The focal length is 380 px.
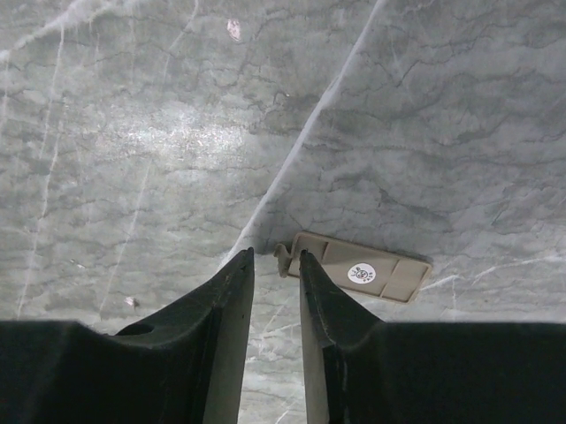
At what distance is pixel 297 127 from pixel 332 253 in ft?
0.178

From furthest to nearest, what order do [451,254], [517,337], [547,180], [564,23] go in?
1. [451,254]
2. [547,180]
3. [564,23]
4. [517,337]

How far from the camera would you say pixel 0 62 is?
4.87 inches

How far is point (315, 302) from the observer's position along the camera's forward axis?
0.091 meters

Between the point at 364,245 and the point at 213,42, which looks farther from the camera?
the point at 364,245

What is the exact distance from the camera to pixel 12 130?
0.137 meters

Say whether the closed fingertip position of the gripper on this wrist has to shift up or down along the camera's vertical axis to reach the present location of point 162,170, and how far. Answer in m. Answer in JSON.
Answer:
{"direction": "up", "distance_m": 0.033}

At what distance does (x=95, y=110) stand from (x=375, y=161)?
3.80 inches

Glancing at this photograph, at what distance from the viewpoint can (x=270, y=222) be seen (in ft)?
0.487

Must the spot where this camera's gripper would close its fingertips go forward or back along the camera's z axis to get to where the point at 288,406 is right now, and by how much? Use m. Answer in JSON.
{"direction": "forward", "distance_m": 0.069}

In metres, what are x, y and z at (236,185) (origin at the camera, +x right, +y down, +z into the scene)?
(-0.017, -0.010, 0.141)

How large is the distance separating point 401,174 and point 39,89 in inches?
4.92

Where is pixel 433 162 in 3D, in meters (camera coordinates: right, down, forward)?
(0.051, -0.017, 0.129)

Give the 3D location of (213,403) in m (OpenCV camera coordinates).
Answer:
(-0.013, 0.037, 0.074)

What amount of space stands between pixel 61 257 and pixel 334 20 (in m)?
0.148

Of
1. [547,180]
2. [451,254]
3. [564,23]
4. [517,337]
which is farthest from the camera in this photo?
[451,254]

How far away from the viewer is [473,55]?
0.359 ft

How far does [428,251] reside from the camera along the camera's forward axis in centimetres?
14.9

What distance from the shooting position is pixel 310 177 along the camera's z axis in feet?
0.447

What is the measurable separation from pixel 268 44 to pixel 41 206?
0.367 ft

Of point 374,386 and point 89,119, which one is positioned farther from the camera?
point 89,119

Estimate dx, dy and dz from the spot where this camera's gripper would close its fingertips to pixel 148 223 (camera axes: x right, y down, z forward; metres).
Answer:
(-0.051, -0.013, 0.005)

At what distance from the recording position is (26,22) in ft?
0.381

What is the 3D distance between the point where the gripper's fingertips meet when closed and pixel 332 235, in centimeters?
2.4

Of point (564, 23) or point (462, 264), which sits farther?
point (462, 264)

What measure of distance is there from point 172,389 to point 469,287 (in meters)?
0.140

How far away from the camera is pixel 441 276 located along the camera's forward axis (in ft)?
0.512
